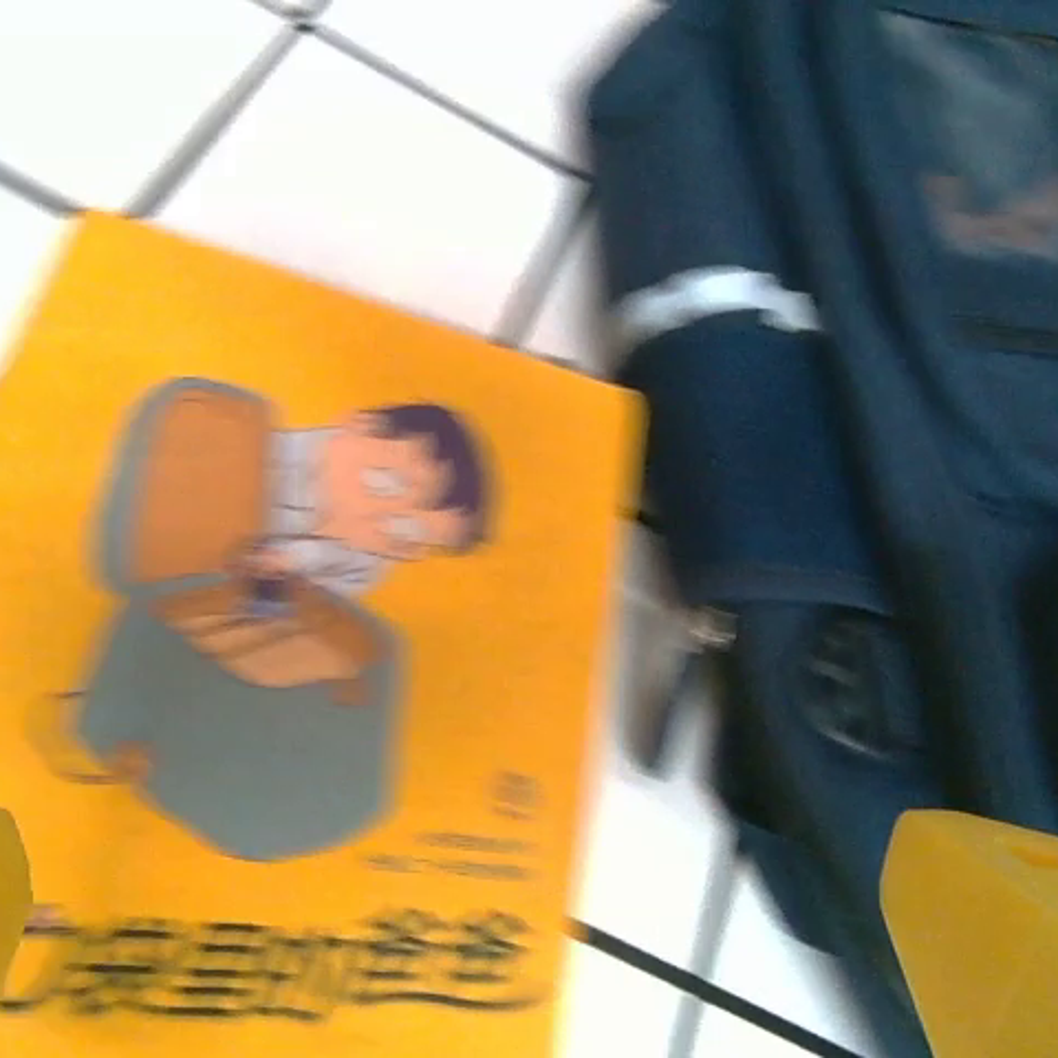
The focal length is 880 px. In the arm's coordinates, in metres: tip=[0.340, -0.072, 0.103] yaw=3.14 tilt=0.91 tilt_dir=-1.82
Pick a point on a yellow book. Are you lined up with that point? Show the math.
Yellow book: pixel (252, 730)
Where the gripper would land if lowered straight down: (327, 875)
Offset right in the picture ≈ -0.016 m
Offset up in the picture ≈ 0.026 m
Picture right, in the arm's axes = (cos(yaw), sin(yaw)) = (cos(3.14), sin(3.14)) = (-1.000, 0.002)
Picture up, in the arm's axes = (-sin(yaw), cos(yaw)) = (-0.002, -1.000)
Move = offset right × picture right + offset up × picture up = -0.016 × (-1.000, 0.002) + 0.026 × (-0.002, -1.000) = (0.016, -0.026) m
Target = tip + move = (0.340, -0.072) + (0.016, -0.026) = (0.356, -0.098) m
Length of the move = √(0.016² + (-0.026)²) = 0.031 m
Lined up (within 0.02 m)? 0.031 ≥ 0.02, so no
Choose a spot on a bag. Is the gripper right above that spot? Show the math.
Bag: pixel (933, 441)
Where the gripper would land if lowered straight down: (327, 875)
Offset right in the picture ≈ 0.134 m
Offset up in the picture ≈ 0.095 m
Picture right, in the arm's axes = (cos(yaw), sin(yaw)) = (cos(3.14), sin(3.14)) = (-1.000, 0.002)
Picture up, in the arm's axes = (-sin(yaw), cos(yaw)) = (-0.002, -1.000)
Move = offset right × picture right + offset up × picture up = 0.134 × (-1.000, 0.002) + 0.095 × (-0.002, -1.000) = (-0.134, -0.095) m
Target = tip + move = (0.340, -0.072) + (-0.134, -0.095) = (0.206, -0.167) m
Length of the move = √((-0.134)² + (-0.095)²) = 0.164 m
Lined up (within 0.02 m)? 0.164 ≥ 0.02, so no
